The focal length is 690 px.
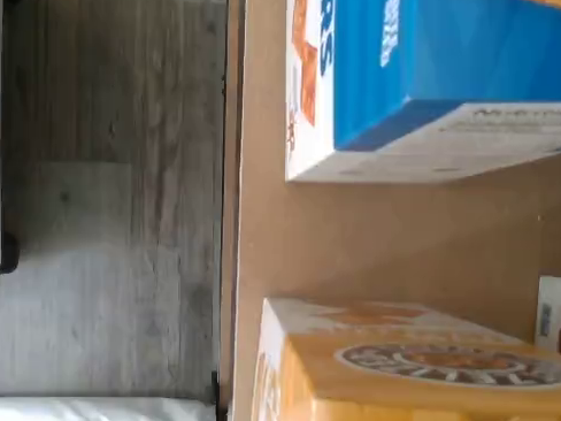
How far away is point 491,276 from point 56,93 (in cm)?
83.7

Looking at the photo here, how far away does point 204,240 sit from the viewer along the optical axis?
3.392 feet

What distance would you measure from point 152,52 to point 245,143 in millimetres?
762

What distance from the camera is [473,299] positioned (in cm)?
33.4

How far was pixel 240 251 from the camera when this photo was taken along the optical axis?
324 mm

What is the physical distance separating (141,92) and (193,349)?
38.9 centimetres

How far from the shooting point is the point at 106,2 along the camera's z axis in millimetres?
1036

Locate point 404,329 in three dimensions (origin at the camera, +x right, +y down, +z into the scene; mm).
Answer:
(39, 37, 219)

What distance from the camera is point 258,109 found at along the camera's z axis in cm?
32.8

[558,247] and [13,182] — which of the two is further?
[13,182]

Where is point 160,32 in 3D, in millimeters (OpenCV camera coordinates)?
(-181, -267, 1042)

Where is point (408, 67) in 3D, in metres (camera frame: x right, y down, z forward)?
(0.023, -0.025, 0.123)

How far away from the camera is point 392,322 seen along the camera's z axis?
0.237 metres

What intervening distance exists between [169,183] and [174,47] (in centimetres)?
20.5

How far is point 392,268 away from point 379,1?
0.646ft

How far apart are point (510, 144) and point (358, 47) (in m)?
0.048

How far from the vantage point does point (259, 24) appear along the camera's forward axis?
330 millimetres

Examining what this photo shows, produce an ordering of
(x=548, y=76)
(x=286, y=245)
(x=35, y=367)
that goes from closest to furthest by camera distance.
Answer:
(x=548, y=76) < (x=286, y=245) < (x=35, y=367)

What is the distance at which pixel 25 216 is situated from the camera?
1010 millimetres

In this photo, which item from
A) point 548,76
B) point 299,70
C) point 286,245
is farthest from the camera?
point 286,245

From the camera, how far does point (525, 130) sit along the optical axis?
156 mm

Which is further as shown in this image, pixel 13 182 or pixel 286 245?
pixel 13 182

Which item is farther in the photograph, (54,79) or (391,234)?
(54,79)
